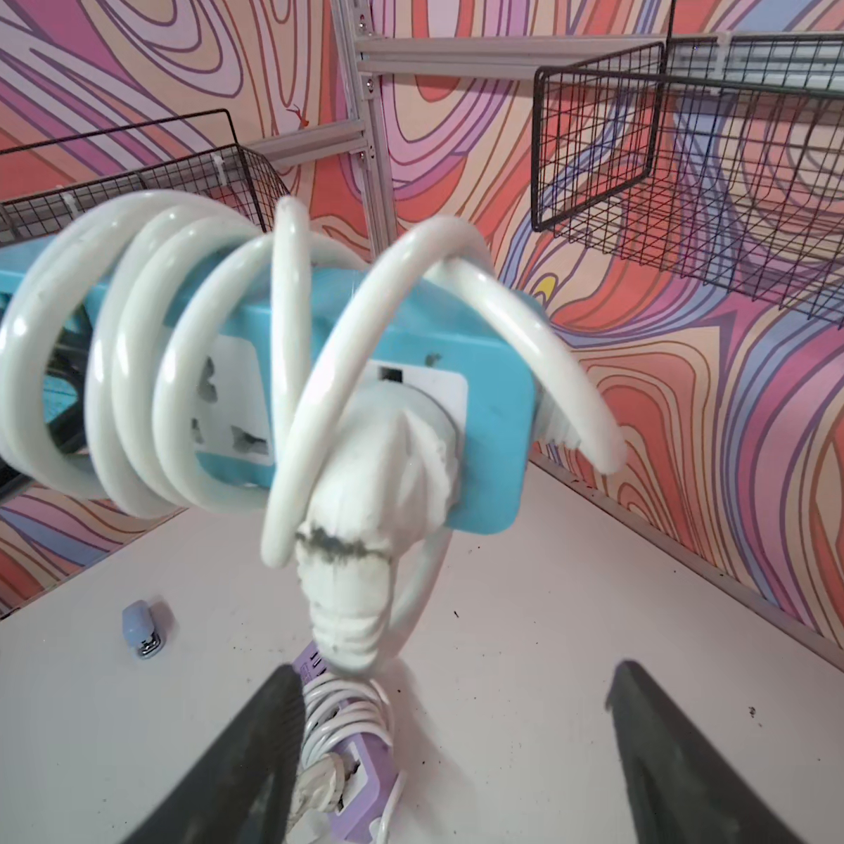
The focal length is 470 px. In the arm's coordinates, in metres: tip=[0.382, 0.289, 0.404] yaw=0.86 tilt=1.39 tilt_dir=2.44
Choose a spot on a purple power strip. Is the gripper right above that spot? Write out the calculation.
Purple power strip: pixel (353, 752)
Going straight down, the gripper lands: below the image
Error right in the image ~ -0.091 m
Error up in the image ~ 0.105 m
Image right, in the arm's axes = (cos(yaw), sin(yaw)) = (cos(0.86), sin(0.86)) = (0.652, 0.758)
Image up, in the arm's axes = (-sin(yaw), cos(yaw)) = (-0.758, 0.652)
Move = error right * image right + error up * image up = -0.091 * (0.652, 0.758) + 0.105 * (-0.758, 0.652) = (-0.139, -0.001) m
Goal = tip + move = (0.382, 0.289) + (-0.139, -0.001) = (0.243, 0.288) m
Distance to move = sqrt((-0.139)**2 + (-0.001)**2) = 0.139 m
Lined up (within 0.02 m)? 0.139 >= 0.02, so no
